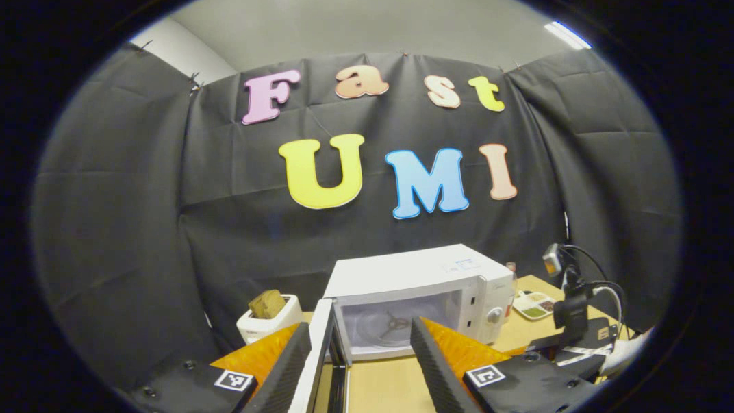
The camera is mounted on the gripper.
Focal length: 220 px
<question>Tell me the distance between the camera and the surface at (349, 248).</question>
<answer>Approx. 844 millimeters.</answer>
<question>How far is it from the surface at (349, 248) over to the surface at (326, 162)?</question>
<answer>Approx. 410 millimeters.</answer>
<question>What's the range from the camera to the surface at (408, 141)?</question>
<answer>Approx. 936 millimeters.</answer>
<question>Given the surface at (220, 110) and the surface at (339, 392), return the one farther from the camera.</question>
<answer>The surface at (220, 110).</answer>
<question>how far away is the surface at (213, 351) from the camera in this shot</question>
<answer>Approx. 581 millimeters.</answer>
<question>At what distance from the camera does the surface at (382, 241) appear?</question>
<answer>Approx. 875 millimeters.</answer>
